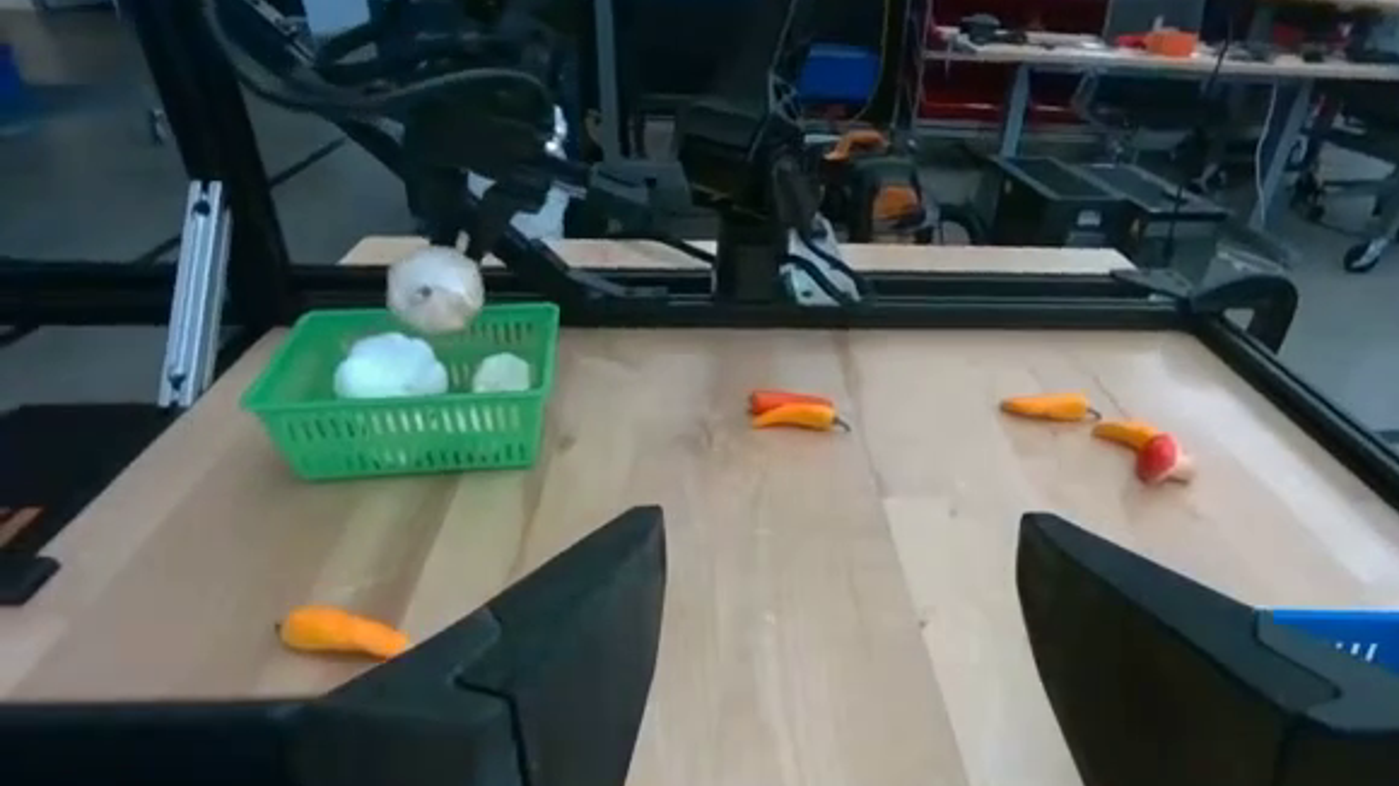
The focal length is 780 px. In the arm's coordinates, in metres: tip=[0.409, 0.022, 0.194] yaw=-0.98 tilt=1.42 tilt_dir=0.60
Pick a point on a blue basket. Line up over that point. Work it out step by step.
Blue basket: at (1395, 640)
Spot straight below the gripper: below the image
Offset right in the image ≈ 0.229 m
Offset up in the image ≈ 0.131 m
Image right, in the arm's axes = (cos(yaw), sin(yaw)) = (cos(-0.98), sin(-0.98)) = (0.557, -0.830)
Image up, in the arm's axes = (-sin(yaw), cos(yaw)) = (0.830, 0.557)
Move = offset right * image right + offset up * image up = 0.229 * (0.557, -0.830) + 0.131 * (0.830, 0.557) = (0.236, -0.117) m
New position = tip + move = (0.409, 0.022) + (0.236, -0.117) = (0.645, -0.095) m
Length of the move = sqrt(0.236^2 + (-0.117)^2) = 0.263 m
Lined up already (within 0.02 m)? 0.263 >= 0.02, so no
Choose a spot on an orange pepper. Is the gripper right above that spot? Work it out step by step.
Orange pepper: at (806, 415)
Spot straight below the gripper: below the image
Offset right in the image ≈ 0.006 m
Offset up in the image ≈ 0.339 m
Image right, in the arm's axes = (cos(yaw), sin(yaw)) = (cos(-0.98), sin(-0.98)) = (0.557, -0.830)
Image up, in the arm's axes = (-sin(yaw), cos(yaw)) = (0.830, 0.557)
Move = offset right * image right + offset up * image up = 0.006 * (0.557, -0.830) + 0.339 * (0.830, 0.557) = (0.285, 0.184) m
New position = tip + move = (0.409, 0.022) + (0.285, 0.184) = (0.694, 0.206) m
Length of the move = sqrt(0.285^2 + 0.184^2) = 0.339 m
Lined up (within 0.02 m)? 0.339 >= 0.02, so no
